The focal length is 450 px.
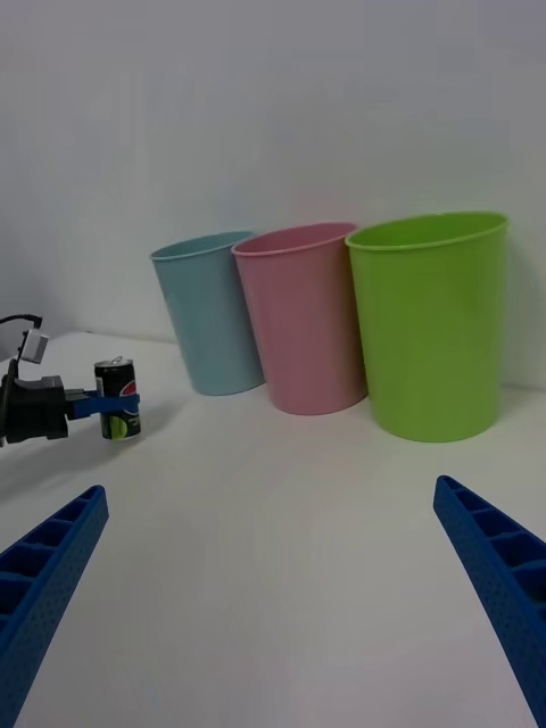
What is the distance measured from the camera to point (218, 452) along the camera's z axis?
54.1 centimetres

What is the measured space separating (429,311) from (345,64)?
0.297m

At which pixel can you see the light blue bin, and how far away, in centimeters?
[207, 313], 61.9 centimeters

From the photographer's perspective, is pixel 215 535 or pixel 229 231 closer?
pixel 215 535

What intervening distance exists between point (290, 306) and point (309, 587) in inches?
11.36

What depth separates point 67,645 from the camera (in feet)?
1.103

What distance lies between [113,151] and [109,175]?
0.150 ft

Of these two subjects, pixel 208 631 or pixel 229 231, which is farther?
pixel 229 231

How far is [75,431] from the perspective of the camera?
0.645 m

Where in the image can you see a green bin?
(432, 324)

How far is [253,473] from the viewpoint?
489 mm

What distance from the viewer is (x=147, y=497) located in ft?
1.578

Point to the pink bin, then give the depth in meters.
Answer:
(300, 320), 0.511 meters

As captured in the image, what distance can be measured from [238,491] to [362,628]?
195 mm

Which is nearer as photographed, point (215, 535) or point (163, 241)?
point (215, 535)

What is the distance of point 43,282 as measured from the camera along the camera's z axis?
1081 mm

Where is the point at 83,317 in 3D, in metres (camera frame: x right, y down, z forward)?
(-0.437, -0.118, 1.057)

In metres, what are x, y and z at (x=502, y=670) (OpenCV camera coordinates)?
(0.138, 0.180, 0.262)

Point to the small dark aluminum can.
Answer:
[114, 378]

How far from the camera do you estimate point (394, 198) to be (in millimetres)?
518

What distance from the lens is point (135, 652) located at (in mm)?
321
